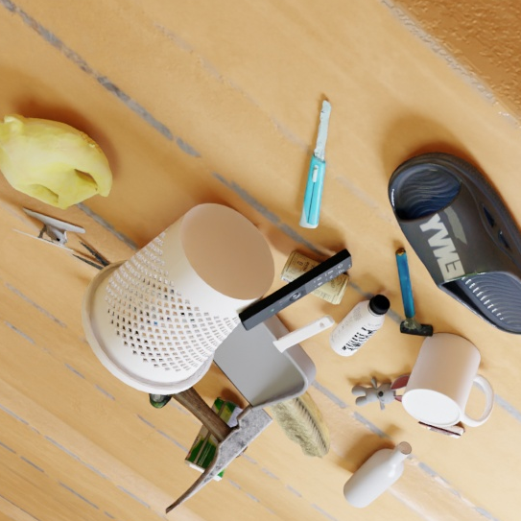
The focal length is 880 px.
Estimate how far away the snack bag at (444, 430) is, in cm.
116.5
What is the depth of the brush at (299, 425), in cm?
135.1
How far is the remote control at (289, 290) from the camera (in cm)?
104.1
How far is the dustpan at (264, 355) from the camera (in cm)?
121.1
